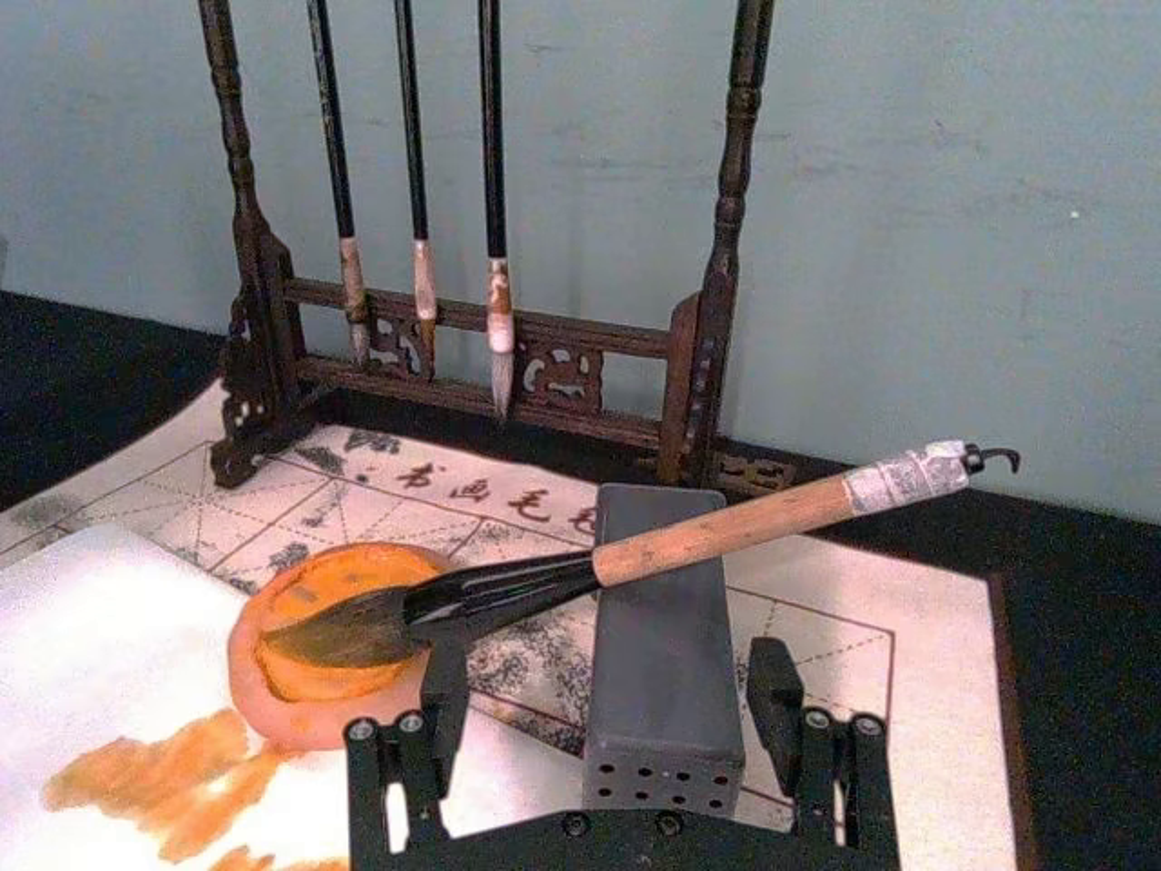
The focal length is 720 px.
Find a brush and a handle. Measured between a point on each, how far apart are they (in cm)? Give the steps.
Brush: pixel (376, 626), depth ≈ 26.0 cm
Handle: pixel (926, 472), depth ≈ 19.4 cm
Gap across the image ≈ 17.9 cm
Depth gap = 26.0 − 19.4 = 6.6 cm
Distance = √(gap across the image² + depth gap²) = √(17.9² + 6.6²) = 19.1 cm
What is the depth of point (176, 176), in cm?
55.5
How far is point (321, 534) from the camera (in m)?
0.37
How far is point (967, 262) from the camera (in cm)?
36.5
